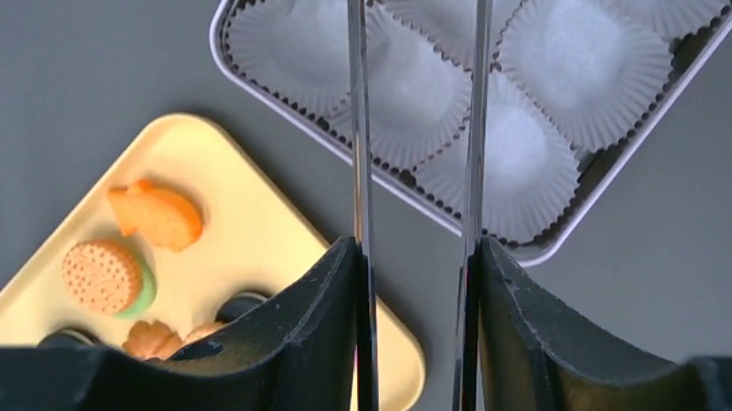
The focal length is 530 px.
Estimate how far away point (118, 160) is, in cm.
30.3
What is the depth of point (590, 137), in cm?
23.7
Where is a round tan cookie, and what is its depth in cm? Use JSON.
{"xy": [100, 272], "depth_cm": 31.2}
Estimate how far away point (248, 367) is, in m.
0.060
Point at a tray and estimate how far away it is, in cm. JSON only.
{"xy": [181, 150], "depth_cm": 30.3}
